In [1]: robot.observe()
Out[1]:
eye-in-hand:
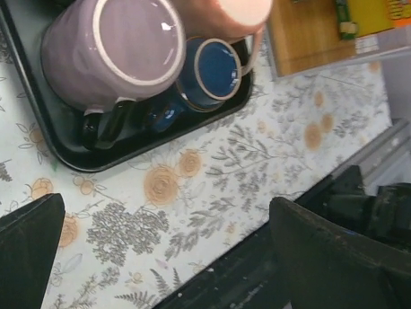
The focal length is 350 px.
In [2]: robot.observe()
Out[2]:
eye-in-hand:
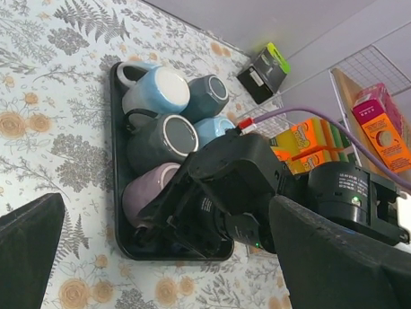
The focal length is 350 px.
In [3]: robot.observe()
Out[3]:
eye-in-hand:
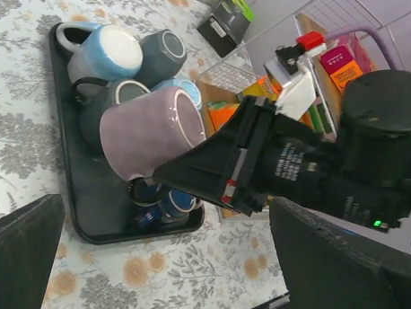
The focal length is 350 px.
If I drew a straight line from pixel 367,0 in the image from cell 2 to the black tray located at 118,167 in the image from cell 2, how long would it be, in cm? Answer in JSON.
{"value_cm": 79.9}
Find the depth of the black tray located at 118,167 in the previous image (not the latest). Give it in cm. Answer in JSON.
{"value_cm": 54.1}
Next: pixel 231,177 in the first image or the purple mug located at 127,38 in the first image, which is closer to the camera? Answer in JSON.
{"value": "purple mug located at 127,38 in the first image"}
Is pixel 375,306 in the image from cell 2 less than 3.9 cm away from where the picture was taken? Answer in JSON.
{"value": false}
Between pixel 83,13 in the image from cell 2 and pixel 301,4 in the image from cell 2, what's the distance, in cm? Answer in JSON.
{"value_cm": 55.8}
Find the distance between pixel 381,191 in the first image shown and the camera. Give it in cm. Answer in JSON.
{"value_cm": 45.4}
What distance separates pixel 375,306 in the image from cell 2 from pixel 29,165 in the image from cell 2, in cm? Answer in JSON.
{"value_cm": 45.6}
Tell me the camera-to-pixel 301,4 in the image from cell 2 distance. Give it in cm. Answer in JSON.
{"value_cm": 91.6}
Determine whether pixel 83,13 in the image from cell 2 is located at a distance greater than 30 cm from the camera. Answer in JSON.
{"value": true}
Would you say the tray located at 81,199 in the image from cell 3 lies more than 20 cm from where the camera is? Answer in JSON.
{"value": true}
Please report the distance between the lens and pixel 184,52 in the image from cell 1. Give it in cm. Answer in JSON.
{"value_cm": 26.1}
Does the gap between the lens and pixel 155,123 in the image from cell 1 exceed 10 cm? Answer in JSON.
{"value": true}
